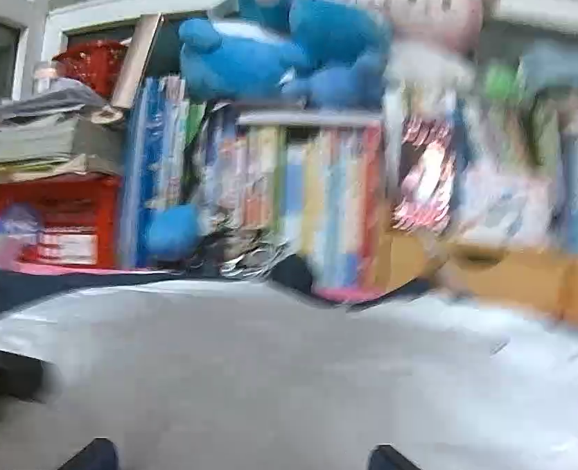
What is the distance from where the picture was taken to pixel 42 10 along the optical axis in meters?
1.015

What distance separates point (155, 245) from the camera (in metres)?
0.681

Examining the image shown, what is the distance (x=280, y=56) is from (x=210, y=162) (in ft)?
0.614

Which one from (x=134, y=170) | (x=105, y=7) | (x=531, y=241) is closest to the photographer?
(x=531, y=241)

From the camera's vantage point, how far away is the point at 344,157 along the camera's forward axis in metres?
0.719

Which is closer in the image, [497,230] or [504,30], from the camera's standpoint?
[497,230]

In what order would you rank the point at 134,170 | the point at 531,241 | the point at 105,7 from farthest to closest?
the point at 105,7 > the point at 134,170 > the point at 531,241

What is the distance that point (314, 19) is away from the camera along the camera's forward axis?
712mm

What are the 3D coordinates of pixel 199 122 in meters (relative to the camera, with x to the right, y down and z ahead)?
(-0.126, -0.165, 0.741)

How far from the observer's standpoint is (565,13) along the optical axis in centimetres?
78.5

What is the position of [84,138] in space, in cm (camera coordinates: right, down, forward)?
(-28.6, -14.5, 70.0)

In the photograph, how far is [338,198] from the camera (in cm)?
72.2

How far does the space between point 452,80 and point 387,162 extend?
0.188m

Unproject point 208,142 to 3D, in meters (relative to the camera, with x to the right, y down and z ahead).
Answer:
(-0.114, -0.136, 0.745)

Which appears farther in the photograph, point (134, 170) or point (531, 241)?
point (134, 170)

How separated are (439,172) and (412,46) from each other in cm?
22.4

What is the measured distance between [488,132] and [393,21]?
0.233 meters

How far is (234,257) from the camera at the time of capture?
717mm

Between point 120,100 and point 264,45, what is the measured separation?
0.733ft

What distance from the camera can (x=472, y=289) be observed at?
63.5 centimetres

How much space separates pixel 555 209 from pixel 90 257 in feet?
2.163

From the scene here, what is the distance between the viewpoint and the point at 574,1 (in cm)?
77.9

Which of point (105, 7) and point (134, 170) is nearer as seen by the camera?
point (134, 170)
